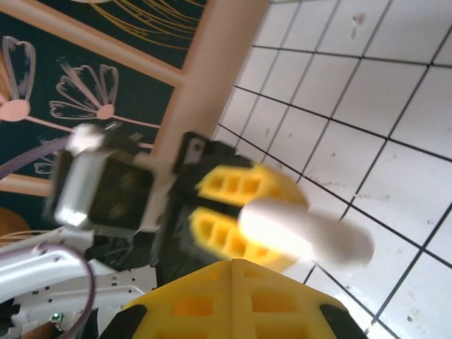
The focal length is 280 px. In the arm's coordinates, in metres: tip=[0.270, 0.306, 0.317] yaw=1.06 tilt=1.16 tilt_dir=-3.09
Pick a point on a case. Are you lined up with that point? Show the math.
Case: pixel (304, 229)
Spot straight below the gripper: right of the image
Error right in the image ~ 0.006 m (measured in the arm's xy plane; from this camera angle, the point appears left of the landing spot)
Error up in the image ~ 0.018 m
Image right, in the arm's axes = (cos(yaw), sin(yaw)) = (cos(1.06), sin(1.06)) = (0.489, 0.872)
Image up, in the arm's axes = (-sin(yaw), cos(yaw)) = (-0.872, 0.489)
Move = error right * image right + error up * image up = 0.006 * (0.489, 0.872) + 0.018 * (-0.872, 0.489) = (-0.013, 0.014) m
Target = tip + move = (0.270, 0.306) + (-0.013, 0.014) = (0.257, 0.320) m
Distance to move = sqrt((-0.013)**2 + 0.014**2) = 0.019 m
Lined up (within 0.02 m)? 0.019 < 0.02, so yes
